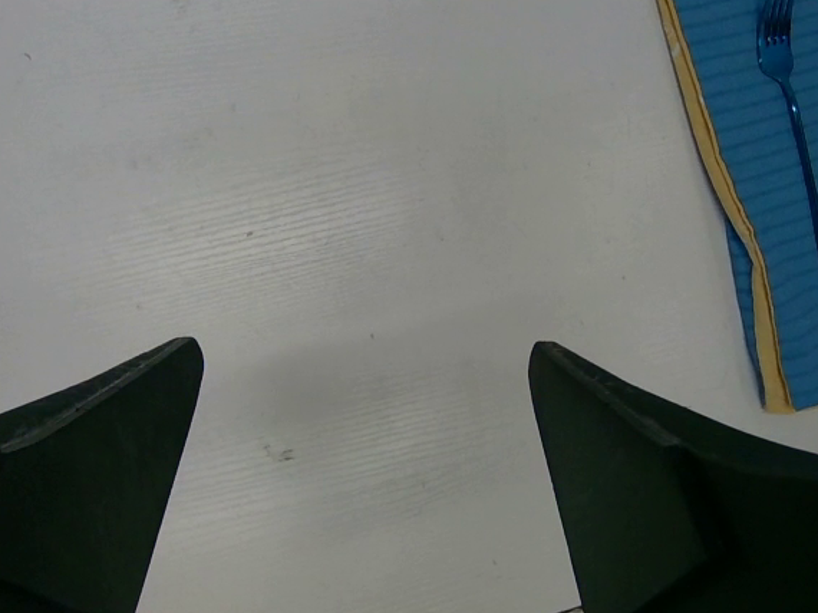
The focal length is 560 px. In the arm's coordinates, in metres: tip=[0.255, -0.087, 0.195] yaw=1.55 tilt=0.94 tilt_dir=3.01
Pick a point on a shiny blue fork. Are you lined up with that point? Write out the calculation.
Shiny blue fork: pixel (772, 32)
Where the gripper would land if it went straight down: (334, 331)
Gap right in the image ≈ 0.281 m
Gap up in the image ≈ 0.193 m
Image right, in the arm's axes = (cos(yaw), sin(yaw)) = (cos(1.55), sin(1.55)) = (0.021, 1.000)
Image up, in the arm's axes = (-sin(yaw), cos(yaw)) = (-1.000, 0.021)
Move = gap right × image right + gap up × image up = 0.281 × (0.021, 1.000) + 0.193 × (-1.000, 0.021) = (-0.187, 0.285) m
Goal = tip + move = (0.255, -0.087) + (-0.187, 0.285) = (0.068, 0.198) m
Length of the move = √((-0.187)² + 0.285²) = 0.341 m
Lined up (within 0.02 m)? 0.341 ≥ 0.02, so no
